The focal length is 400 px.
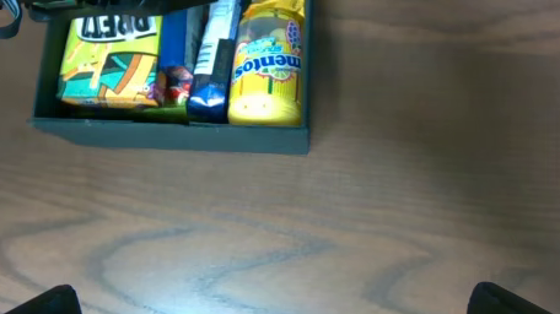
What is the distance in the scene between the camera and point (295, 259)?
32.3 centimetres

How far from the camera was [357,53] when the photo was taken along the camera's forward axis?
357mm

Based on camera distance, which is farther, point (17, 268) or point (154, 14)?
point (17, 268)

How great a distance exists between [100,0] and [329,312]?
0.27 m

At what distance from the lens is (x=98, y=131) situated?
0.972 feet

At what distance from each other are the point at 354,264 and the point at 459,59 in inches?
7.80

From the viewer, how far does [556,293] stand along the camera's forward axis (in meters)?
0.31

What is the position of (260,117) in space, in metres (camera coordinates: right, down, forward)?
(-0.014, -0.029, 0.288)

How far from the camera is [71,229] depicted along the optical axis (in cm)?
33.9

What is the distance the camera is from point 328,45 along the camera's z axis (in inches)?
14.19

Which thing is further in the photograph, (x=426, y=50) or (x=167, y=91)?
(x=426, y=50)

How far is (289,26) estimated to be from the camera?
303 millimetres

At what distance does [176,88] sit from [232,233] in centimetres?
12.8

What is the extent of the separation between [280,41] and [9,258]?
11.71 inches

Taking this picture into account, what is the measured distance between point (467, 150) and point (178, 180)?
0.801 ft

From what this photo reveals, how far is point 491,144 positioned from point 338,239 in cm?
15.0

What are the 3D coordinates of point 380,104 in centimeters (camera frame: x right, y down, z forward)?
(8.6, -4.5, 34.6)

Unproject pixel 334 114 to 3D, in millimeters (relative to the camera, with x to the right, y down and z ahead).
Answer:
(47, -36, 347)

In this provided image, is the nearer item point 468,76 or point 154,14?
point 154,14

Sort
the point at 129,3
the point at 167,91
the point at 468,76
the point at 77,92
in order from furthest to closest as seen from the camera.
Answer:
1. the point at 468,76
2. the point at 167,91
3. the point at 77,92
4. the point at 129,3

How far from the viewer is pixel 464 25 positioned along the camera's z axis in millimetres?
357

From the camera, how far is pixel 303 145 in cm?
30.8

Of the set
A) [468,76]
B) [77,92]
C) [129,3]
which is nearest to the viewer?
[129,3]
